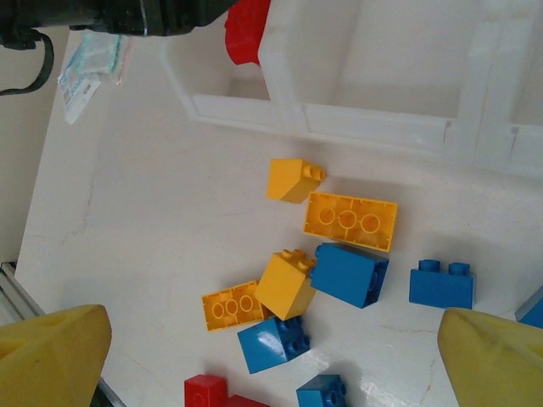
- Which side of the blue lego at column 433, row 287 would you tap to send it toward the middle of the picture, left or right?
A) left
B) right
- B
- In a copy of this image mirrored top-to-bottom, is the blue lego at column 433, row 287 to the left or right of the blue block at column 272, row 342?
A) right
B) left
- A
